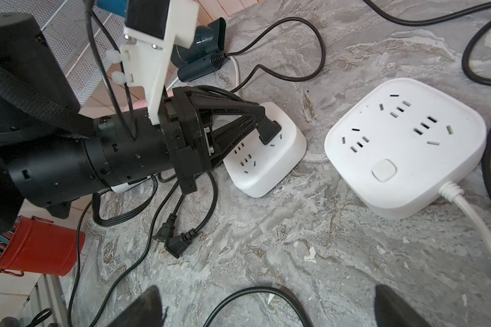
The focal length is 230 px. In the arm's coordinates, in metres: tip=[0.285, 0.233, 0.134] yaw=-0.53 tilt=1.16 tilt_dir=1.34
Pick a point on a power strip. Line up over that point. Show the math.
Power strip: pixel (258, 165)
Going straight down, the gripper lands at: (361, 318)
Error right in the picture ≈ -0.075 m
Error up in the picture ≈ 0.139 m
Picture right, in the arm's axes = (cos(yaw), sin(yaw)) = (cos(-0.53), sin(-0.53)) = (0.863, -0.506)
Picture up, in the arm's axes = (-sin(yaw), cos(yaw)) = (0.506, 0.863)
Move = error right × picture right + error up × picture up = -0.075 × (0.863, -0.506) + 0.139 × (0.506, 0.863) = (0.006, 0.158) m
Target = tip + move = (0.285, 0.233) + (0.006, 0.158) = (0.291, 0.391) m
Distance to move = √(0.006² + 0.158²) = 0.158 m
Already lined up (within 0.02 m)? 0.158 ≥ 0.02, so no
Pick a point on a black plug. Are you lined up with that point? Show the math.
Black plug: pixel (177, 243)
Going straight down, the gripper lands at: (361, 318)
Error right in the picture ≈ -0.216 m
Error up in the picture ≈ 0.083 m
Picture right, in the arm's axes = (cos(yaw), sin(yaw)) = (cos(-0.53), sin(-0.53)) = (0.863, -0.506)
Picture up, in the arm's axes = (-sin(yaw), cos(yaw)) = (0.506, 0.863)
Move = error right × picture right + error up × picture up = -0.216 × (0.863, -0.506) + 0.083 × (0.506, 0.863) = (-0.144, 0.181) m
Target = tip + move = (0.285, 0.233) + (-0.144, 0.181) = (0.141, 0.414) m
Distance to move = √((-0.144)² + 0.181²) = 0.231 m
Lined up (within 0.02 m)? 0.231 ≥ 0.02, so no
